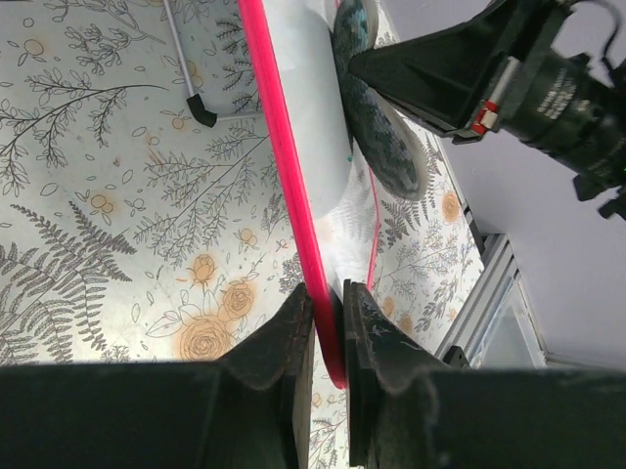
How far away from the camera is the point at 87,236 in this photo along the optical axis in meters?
0.270

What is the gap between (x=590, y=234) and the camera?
0.562m

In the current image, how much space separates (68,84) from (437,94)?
0.229 metres

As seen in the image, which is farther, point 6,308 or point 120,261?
point 120,261

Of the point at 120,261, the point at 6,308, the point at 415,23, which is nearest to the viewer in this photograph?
the point at 6,308

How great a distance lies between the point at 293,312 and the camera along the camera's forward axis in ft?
0.364

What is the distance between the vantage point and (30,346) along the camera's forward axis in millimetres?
250

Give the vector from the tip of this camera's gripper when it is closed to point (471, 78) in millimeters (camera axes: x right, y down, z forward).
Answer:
(93, -119, 110)

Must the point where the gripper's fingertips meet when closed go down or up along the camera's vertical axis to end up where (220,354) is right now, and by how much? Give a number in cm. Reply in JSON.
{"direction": "down", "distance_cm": 7.2}

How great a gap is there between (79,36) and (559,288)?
698 mm

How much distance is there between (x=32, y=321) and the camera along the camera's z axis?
0.822 ft

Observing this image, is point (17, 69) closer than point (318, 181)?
No

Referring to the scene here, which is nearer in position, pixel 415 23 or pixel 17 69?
pixel 17 69

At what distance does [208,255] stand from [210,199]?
4.2 cm

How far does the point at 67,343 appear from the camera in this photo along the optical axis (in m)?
0.262

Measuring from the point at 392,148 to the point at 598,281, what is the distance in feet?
1.727

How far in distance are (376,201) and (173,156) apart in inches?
8.20

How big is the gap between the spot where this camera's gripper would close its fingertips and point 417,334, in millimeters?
374

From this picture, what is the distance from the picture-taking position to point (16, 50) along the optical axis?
0.249 metres

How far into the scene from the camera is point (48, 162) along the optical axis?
0.845 ft

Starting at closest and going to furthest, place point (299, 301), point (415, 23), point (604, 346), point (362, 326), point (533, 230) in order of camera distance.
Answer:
1. point (362, 326)
2. point (299, 301)
3. point (415, 23)
4. point (533, 230)
5. point (604, 346)

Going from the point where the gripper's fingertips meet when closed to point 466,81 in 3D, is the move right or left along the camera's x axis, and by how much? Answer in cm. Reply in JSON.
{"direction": "right", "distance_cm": 8.9}

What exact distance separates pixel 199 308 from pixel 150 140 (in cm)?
12.4

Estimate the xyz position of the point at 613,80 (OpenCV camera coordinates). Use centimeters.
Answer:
(19.4, -9.9, 25.7)

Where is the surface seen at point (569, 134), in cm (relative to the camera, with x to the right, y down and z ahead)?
(16.6, -6.5, 26.0)

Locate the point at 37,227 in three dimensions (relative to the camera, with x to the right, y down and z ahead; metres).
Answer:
(-0.160, -0.004, 0.254)

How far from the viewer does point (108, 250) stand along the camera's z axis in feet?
0.911
